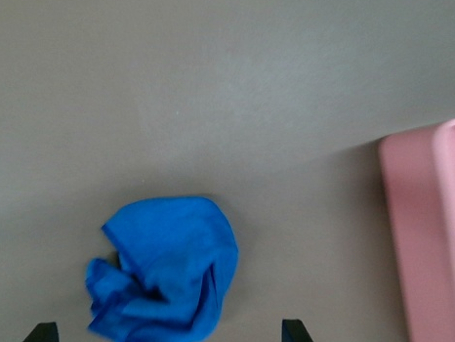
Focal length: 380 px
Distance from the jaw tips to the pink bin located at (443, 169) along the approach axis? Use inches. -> 3.2in
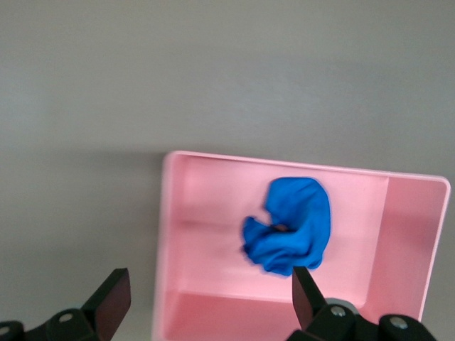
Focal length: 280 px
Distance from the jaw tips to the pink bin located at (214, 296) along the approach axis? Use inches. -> 9.5in
